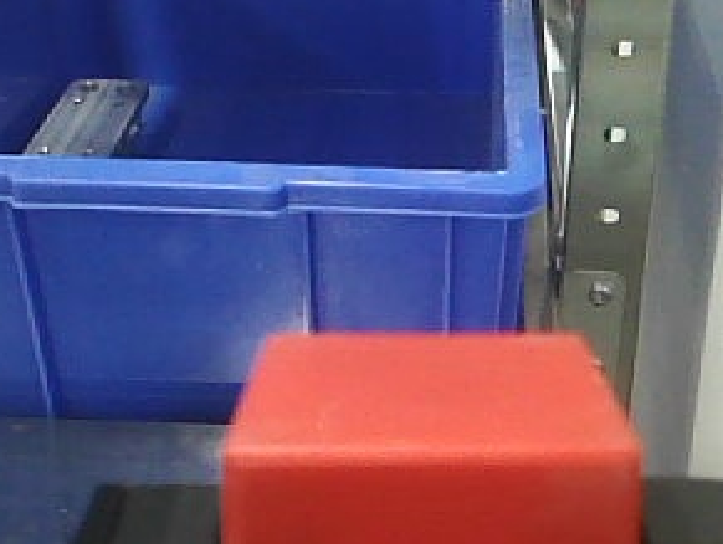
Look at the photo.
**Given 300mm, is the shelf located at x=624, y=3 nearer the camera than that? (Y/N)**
N

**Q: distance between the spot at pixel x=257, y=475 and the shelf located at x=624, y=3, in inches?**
Around 22.8in

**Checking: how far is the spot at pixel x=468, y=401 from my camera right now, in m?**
Around 0.096m

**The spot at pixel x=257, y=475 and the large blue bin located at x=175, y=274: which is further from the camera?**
The large blue bin located at x=175, y=274

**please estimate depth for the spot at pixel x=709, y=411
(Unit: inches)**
Around 31.4in

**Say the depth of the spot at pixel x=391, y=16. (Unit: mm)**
Around 936mm

